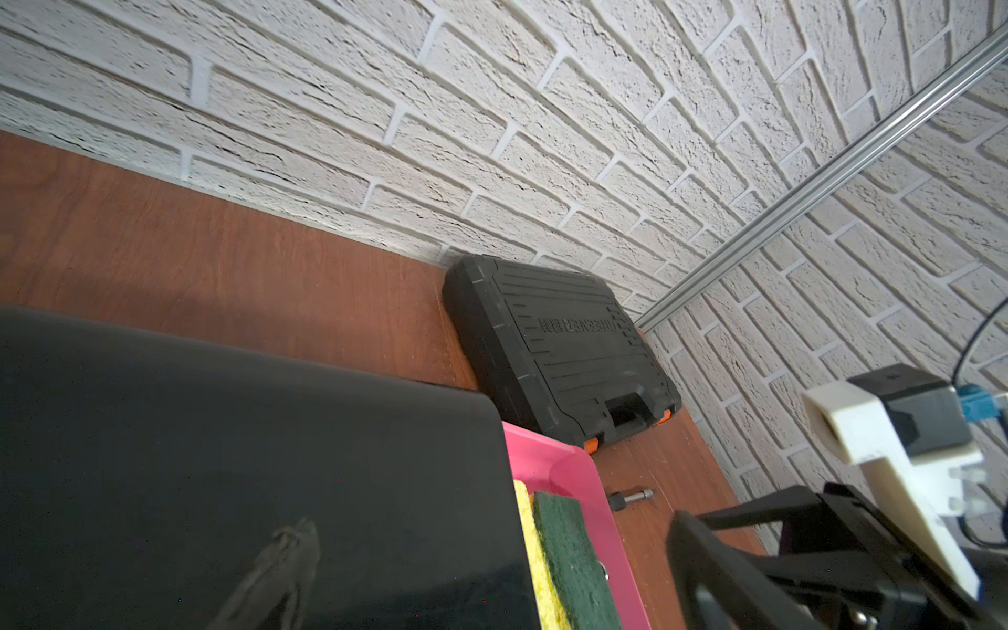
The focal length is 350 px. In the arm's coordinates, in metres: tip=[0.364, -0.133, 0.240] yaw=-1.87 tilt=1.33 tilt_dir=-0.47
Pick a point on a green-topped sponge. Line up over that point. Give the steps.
Green-topped sponge: pixel (575, 569)
Where the gripper would land: (411, 574)
Error right in the picture ≈ 0.149 m
Error up in the picture ≈ 0.035 m
Picture right, in the arm's axes = (cos(yaw), sin(yaw)) = (cos(-1.87), sin(-1.87)) = (-0.295, -0.956)
Picture up, in the arm's axes = (-sin(yaw), cos(yaw)) = (0.956, -0.295)
Move = error right × picture right + error up × picture up = 0.149 × (-0.295, -0.956) + 0.035 × (0.956, -0.295) = (-0.010, -0.153) m
Goal = tip + move = (0.364, -0.133) + (-0.010, -0.153) = (0.354, -0.286) m
Length of the move = √((-0.010)² + (-0.153)²) = 0.153 m
Already lined up (within 0.02 m)? 0.153 ≥ 0.02, so no
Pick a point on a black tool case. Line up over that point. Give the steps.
Black tool case: pixel (572, 377)
Where the gripper would land: (411, 574)
Error right in the picture ≈ 0.214 m
Error up in the picture ≈ 0.242 m
Picture right, in the arm's axes = (cos(yaw), sin(yaw)) = (cos(-1.87), sin(-1.87)) = (-0.295, -0.956)
Picture up, in the arm's axes = (-sin(yaw), cos(yaw)) = (0.956, -0.295)
Move = error right × picture right + error up × picture up = 0.214 × (-0.295, -0.956) + 0.242 × (0.956, -0.295) = (0.168, -0.276) m
Goal = tip + move = (0.364, -0.133) + (0.168, -0.276) = (0.532, -0.409) m
Length of the move = √(0.168² + (-0.276)²) = 0.323 m
Already lined up (within 0.02 m)? 0.323 ≥ 0.02, so no
